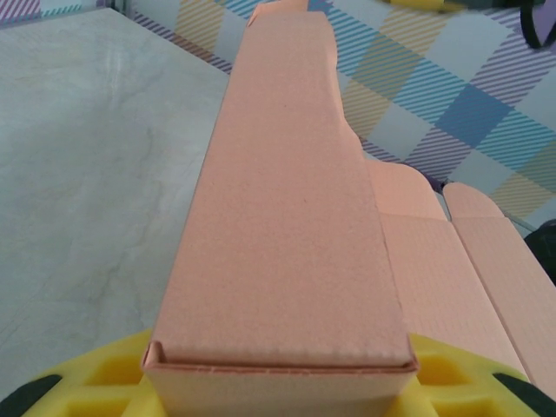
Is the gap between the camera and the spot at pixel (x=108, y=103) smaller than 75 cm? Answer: Yes
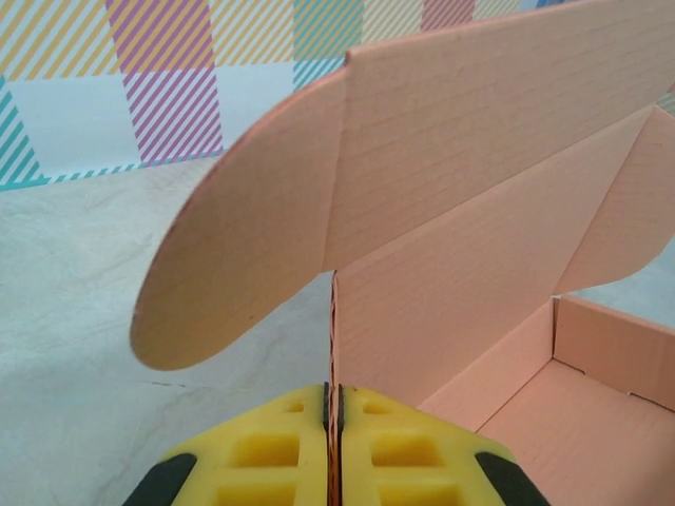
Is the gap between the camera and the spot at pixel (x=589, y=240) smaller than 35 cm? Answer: Yes
